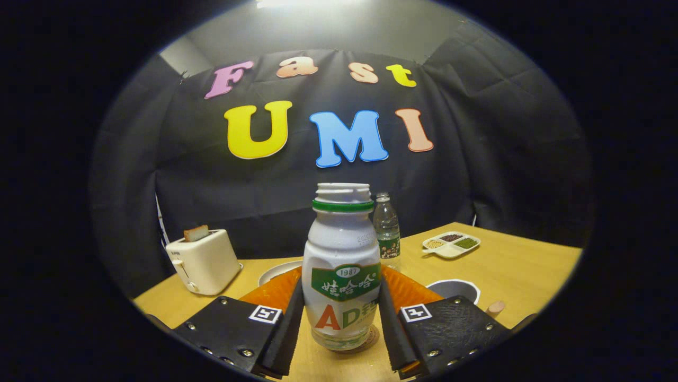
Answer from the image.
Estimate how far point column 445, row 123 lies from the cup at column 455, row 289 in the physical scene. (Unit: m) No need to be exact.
1.09 m
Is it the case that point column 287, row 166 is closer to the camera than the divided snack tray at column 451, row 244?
Nope
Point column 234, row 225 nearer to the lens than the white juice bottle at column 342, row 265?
Nope
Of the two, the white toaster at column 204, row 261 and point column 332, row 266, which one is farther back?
The white toaster at column 204, row 261
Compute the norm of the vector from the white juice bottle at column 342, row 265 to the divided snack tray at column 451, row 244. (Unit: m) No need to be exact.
0.43 m
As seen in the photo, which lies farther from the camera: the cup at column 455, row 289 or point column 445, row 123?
Point column 445, row 123
